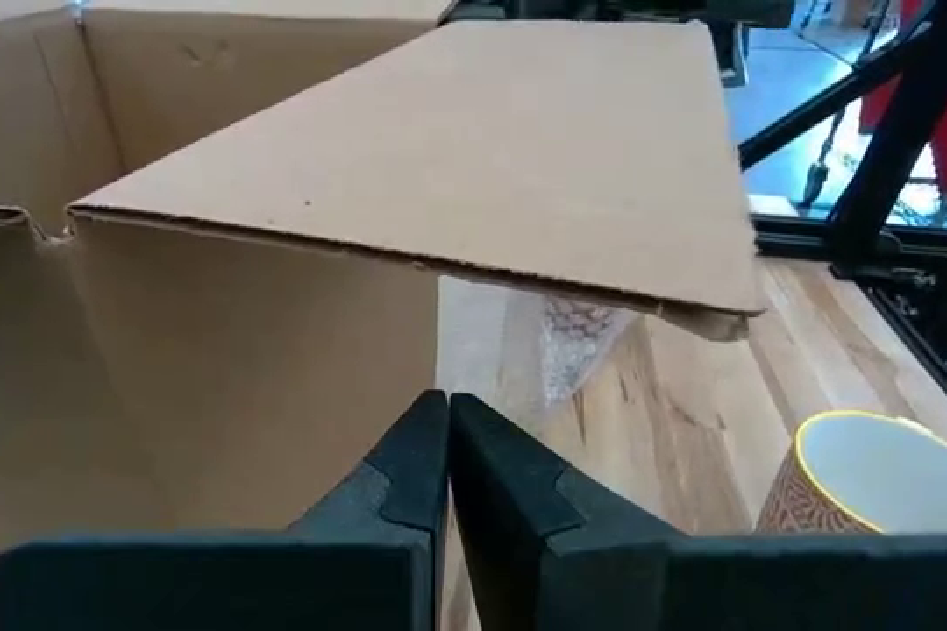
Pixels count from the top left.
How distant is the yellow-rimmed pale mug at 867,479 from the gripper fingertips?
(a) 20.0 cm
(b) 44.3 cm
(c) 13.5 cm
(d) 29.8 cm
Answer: d
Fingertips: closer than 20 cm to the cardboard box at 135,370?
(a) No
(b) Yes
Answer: b
